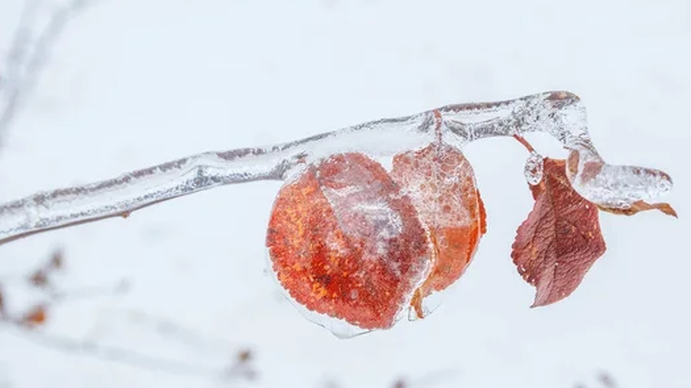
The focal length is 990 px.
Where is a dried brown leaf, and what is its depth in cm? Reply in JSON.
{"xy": [557, 237], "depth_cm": 26.3}
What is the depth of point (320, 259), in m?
0.27
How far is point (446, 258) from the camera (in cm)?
27.3
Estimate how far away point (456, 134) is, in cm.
26.3
